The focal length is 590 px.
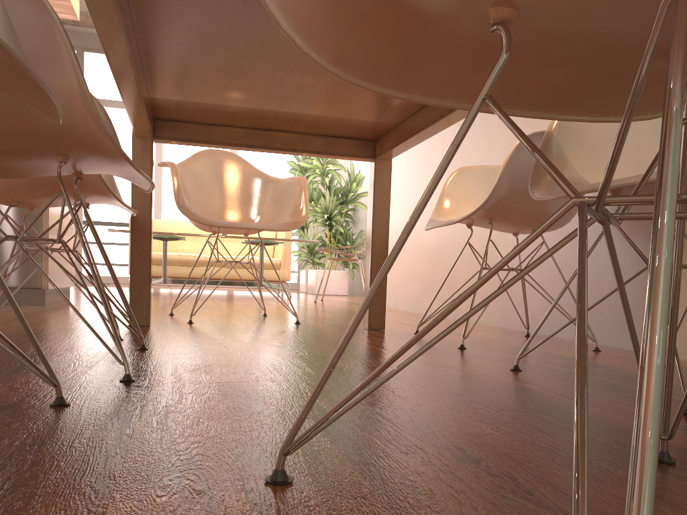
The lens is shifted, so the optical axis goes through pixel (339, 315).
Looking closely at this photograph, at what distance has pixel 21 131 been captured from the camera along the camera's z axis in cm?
110

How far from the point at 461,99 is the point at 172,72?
1.30 metres

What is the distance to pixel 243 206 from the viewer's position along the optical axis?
3.04m

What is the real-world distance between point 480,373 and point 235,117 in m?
1.35

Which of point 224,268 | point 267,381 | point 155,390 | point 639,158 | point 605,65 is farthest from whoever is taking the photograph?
point 224,268

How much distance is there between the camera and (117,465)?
64 centimetres

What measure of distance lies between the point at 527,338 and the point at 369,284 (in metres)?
0.67

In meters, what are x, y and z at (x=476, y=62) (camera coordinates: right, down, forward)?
(0.14, -0.25, 0.59)

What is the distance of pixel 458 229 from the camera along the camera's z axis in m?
3.43

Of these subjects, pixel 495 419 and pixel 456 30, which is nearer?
pixel 456 30

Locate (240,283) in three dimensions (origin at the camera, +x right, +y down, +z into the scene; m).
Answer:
(-0.98, -0.31, 5.87)

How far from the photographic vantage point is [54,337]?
5.89 ft

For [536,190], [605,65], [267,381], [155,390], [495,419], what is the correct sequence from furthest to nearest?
[536,190], [267,381], [155,390], [495,419], [605,65]

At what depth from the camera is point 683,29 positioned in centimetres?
28

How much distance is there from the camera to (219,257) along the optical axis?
6.65 m

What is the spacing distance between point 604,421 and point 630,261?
134 centimetres

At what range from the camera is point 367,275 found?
251cm

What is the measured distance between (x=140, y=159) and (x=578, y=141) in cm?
154

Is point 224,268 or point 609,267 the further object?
point 224,268

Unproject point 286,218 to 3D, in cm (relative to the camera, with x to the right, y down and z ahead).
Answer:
(-24, -45, 274)

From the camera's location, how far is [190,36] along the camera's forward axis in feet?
4.72

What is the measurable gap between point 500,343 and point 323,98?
1044mm
